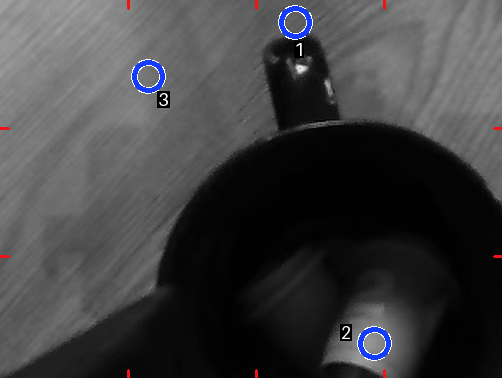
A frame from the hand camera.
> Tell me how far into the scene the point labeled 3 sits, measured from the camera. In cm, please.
Approx. 25.8 cm
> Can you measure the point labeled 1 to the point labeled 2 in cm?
Approx. 12.9 cm
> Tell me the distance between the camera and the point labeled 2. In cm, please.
Approx. 19.6 cm
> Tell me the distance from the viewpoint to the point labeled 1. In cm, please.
Approx. 25.7 cm
